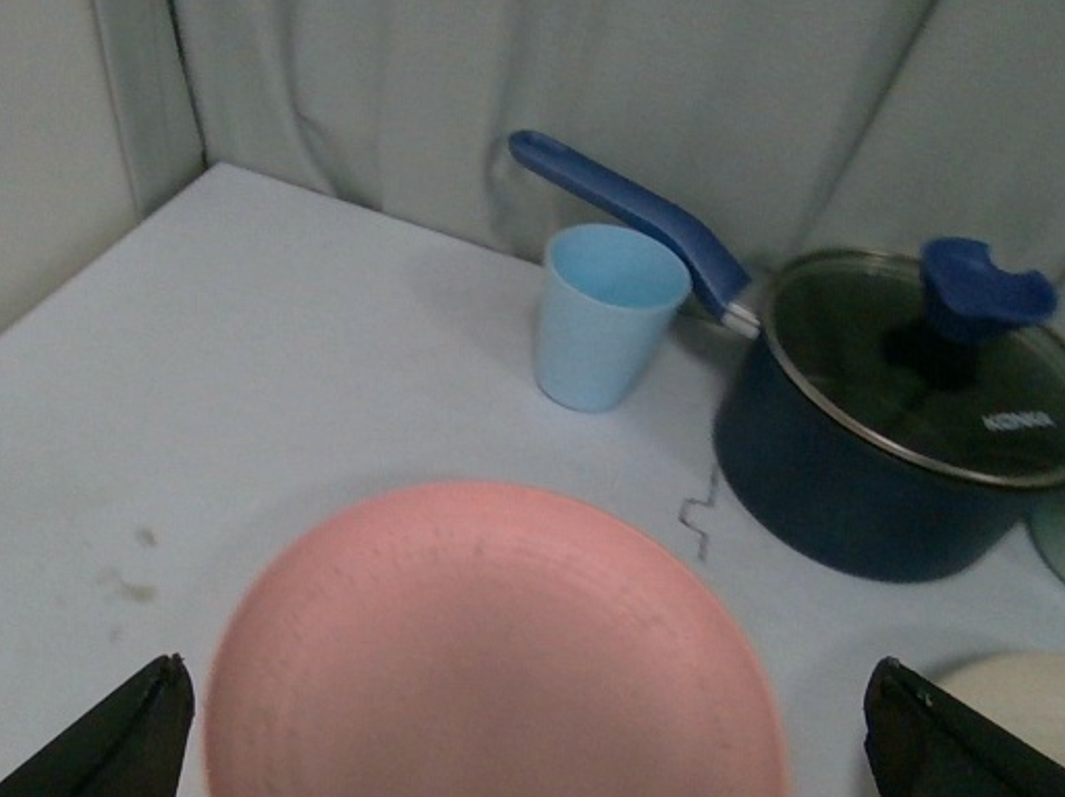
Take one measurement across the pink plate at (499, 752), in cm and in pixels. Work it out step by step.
True size ≈ 22.8 cm
Opposite edges: (206, 729), (781, 729)
Size in the image = 781 - 206 = 575 px
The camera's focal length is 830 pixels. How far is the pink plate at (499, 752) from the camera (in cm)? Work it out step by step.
Distance = focal length * true size / size in the image = 830 * 22.8 / 575 = 32.9 cm
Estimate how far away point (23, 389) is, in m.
0.45
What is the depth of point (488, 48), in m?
0.46
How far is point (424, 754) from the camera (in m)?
0.34
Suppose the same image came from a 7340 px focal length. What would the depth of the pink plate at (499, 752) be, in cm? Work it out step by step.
Distance = focal length * true size / size in the image = 7340 * 22.8 / 575 = 291.0 cm
